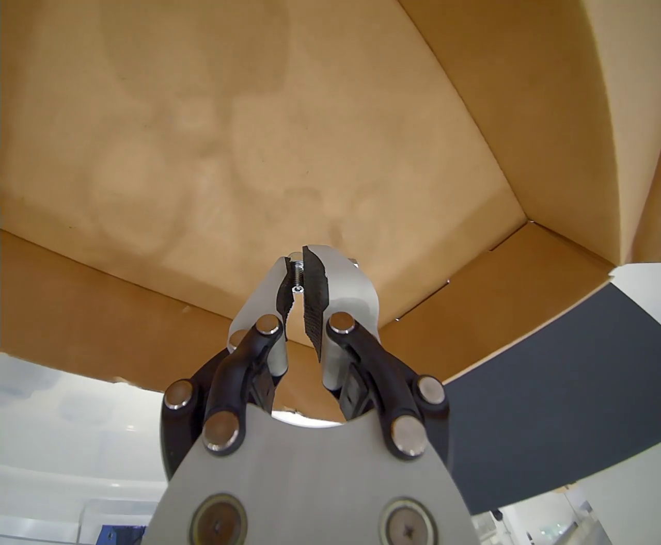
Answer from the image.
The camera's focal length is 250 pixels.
Please give distance of point (385, 181) from point (86, 236).
A. 3 inches
B. 7 inches
C. 13 inches
B
Which is closer to the camera if you compare point (476, 133) and point (524, 44)?
A. point (524, 44)
B. point (476, 133)
A
How far does point (109, 103) lie from the point of view of this shot?
A. 3 inches
B. 4 inches
B
How much further from the lens than point (483, 65) is point (385, 181)?
A. 2 inches
B. 1 inch
A
